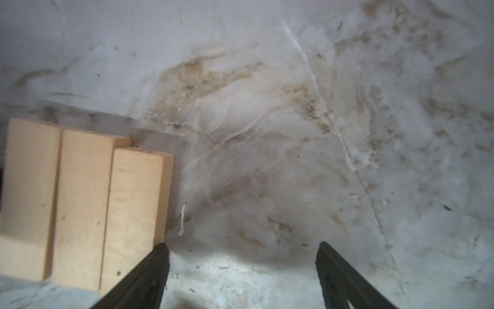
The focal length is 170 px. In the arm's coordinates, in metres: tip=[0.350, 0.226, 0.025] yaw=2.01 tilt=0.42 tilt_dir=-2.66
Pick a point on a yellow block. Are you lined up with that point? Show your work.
Yellow block: at (143, 169)
Spot straight below the gripper: (241, 244)
Offset right in the image ~ -0.047 m
Offset up in the image ~ 0.044 m
Image right, in the arm's axes = (cos(yaw), sin(yaw)) = (cos(2.01), sin(2.01)) = (-0.425, 0.905)
Image up, in the arm's axes = (-sin(yaw), cos(yaw)) = (-0.905, -0.425)
Move = offset right * image right + offset up * image up = -0.047 * (-0.425, 0.905) + 0.044 * (-0.905, -0.425) = (-0.020, -0.061) m
Target = tip + move = (0.350, 0.226) + (-0.020, -0.061) = (0.330, 0.165) m
Length of the move = sqrt((-0.020)**2 + (-0.061)**2) = 0.064 m
Lined up (within 0.02 m)? 0.064 >= 0.02, so no
